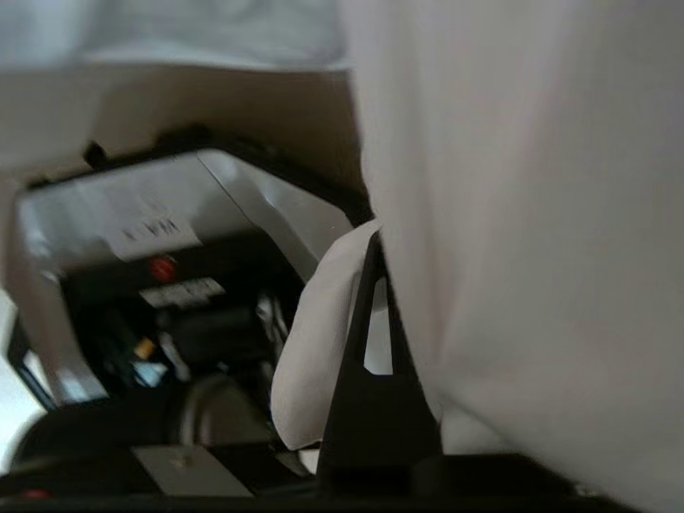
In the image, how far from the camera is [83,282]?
58.5cm

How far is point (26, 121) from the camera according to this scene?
2.461ft

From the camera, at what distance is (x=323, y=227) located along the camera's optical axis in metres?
0.535

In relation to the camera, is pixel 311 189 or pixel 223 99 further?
pixel 223 99

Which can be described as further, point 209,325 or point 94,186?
point 209,325

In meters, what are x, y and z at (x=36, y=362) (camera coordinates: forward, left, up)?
(0.679, 0.426, -0.149)

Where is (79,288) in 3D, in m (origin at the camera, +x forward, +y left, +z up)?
(0.590, 0.320, -0.040)

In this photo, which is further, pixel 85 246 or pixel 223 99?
pixel 223 99

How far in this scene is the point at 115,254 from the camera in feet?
1.840

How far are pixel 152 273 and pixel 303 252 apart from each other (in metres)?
0.185

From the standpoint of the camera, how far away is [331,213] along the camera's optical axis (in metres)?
0.530

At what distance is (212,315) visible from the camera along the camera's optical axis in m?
0.658

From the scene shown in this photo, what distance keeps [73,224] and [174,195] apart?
12.8 centimetres

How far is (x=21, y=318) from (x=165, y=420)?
366 mm

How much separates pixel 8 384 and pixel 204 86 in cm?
80.2

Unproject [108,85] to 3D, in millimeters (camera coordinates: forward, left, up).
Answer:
(712, 344, 253)

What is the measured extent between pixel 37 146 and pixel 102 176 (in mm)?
353

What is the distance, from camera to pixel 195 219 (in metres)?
0.533

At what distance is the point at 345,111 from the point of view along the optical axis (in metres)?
0.708

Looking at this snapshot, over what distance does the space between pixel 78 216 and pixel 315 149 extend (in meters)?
0.348

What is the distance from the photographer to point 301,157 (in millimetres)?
750
